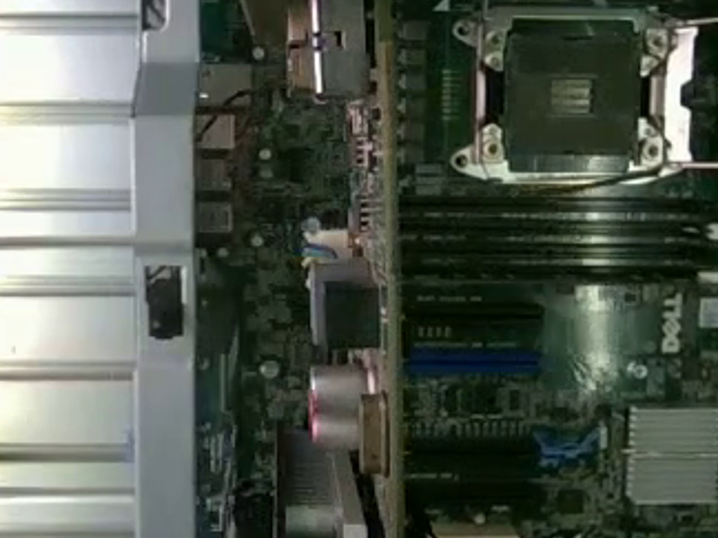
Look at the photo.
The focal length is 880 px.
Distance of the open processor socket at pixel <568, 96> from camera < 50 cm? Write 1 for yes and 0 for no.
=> 1
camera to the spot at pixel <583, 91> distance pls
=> Approx. 38.3 cm
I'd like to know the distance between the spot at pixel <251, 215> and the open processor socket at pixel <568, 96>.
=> Approx. 14.6 cm
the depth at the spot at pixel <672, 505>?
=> Approx. 41.1 cm
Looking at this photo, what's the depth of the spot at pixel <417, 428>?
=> Approx. 39.7 cm
